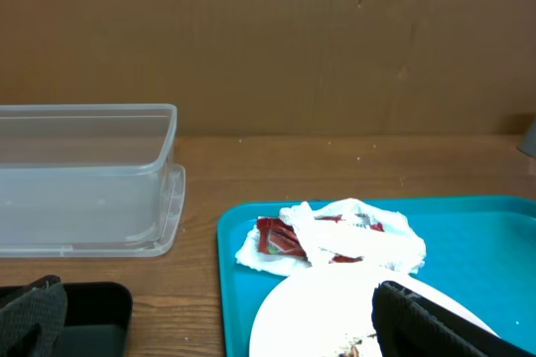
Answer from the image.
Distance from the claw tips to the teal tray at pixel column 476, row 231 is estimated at 40.6 cm.
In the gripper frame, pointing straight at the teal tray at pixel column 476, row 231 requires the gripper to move down.
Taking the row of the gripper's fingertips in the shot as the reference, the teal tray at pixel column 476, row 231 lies above it.
